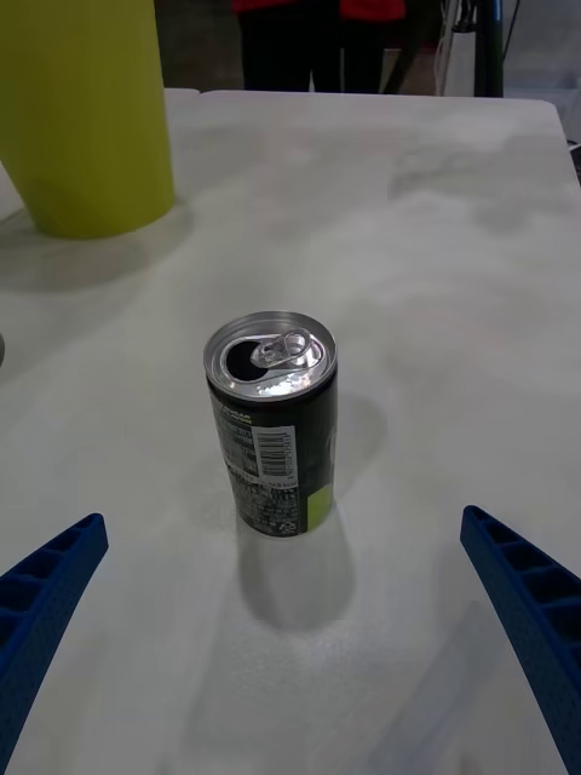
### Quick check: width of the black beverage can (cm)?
Around 5.0 cm

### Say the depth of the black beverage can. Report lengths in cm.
Around 17.9 cm

